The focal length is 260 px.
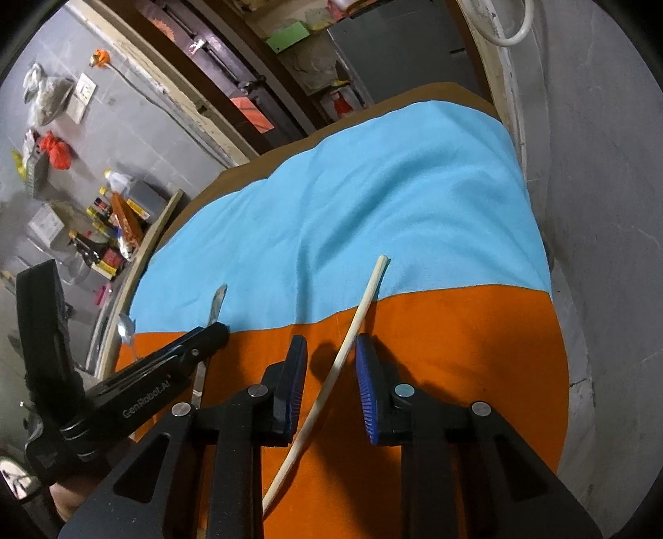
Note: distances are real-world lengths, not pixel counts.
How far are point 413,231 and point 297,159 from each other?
131mm

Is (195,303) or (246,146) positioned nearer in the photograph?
(195,303)

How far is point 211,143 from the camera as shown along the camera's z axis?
1.858 ft

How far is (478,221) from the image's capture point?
0.115 m

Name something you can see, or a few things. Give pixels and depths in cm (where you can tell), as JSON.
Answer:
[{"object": "grey wall", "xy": [601, 207]}, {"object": "pale chopstick", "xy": [361, 315], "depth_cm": 12.3}]

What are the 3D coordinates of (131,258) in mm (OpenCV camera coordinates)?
(-657, -59, 659)

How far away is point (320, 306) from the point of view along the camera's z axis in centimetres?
14.5

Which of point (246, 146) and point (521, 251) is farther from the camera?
point (246, 146)

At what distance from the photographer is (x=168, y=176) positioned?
2.074ft

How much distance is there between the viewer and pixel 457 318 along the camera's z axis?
10.3cm

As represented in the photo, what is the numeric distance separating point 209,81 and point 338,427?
2.689 feet

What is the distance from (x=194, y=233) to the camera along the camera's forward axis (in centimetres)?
26.6

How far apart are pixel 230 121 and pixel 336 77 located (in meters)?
1.230

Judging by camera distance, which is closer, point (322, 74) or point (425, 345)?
point (425, 345)

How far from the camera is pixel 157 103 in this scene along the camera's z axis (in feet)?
1.411

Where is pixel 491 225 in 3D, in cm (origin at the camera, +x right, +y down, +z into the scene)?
(8.6, -2.7, 11.3)

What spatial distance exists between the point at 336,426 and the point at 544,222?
3.296 ft

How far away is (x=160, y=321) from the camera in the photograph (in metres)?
0.241
